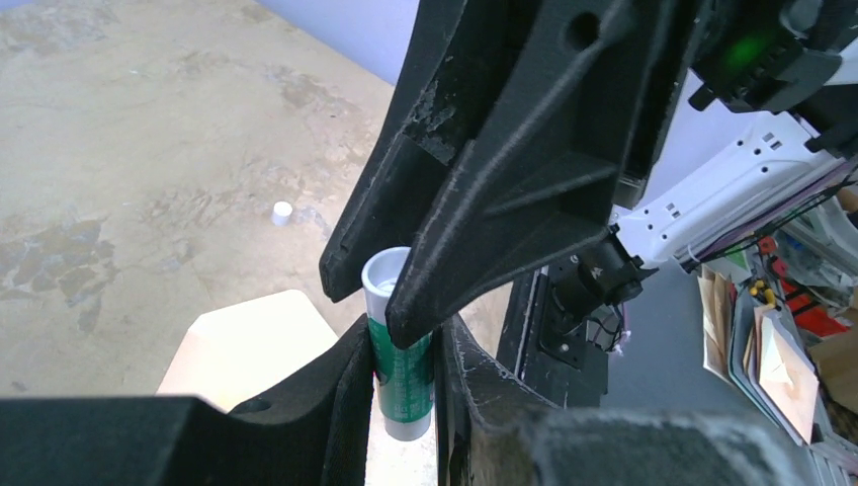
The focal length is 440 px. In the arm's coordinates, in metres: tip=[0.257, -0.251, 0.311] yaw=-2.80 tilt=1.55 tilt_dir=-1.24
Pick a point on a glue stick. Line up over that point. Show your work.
Glue stick: at (403, 365)
Spot straight below the gripper: (412, 318)
Gap right in the image: about -0.006 m
Gap up in the image: about -0.023 m
Image right, in the arm's axes = (cos(yaw), sin(yaw)) = (cos(-2.80), sin(-2.80)) = (-0.942, -0.335)
Image up, in the arm's axes = (-sin(yaw), cos(yaw)) = (0.335, -0.942)
Move = gap right * image right + gap up * image up = -0.006 * (-0.942, -0.335) + (-0.023) * (0.335, -0.942) = (-0.002, 0.024) m
Target = tip + move = (0.257, -0.251) + (-0.002, 0.024) = (0.255, -0.227) m
Length of the move = sqrt((-0.002)^2 + 0.024^2) = 0.024 m
Already lined up (within 0.02 m)? 0.024 >= 0.02, so no
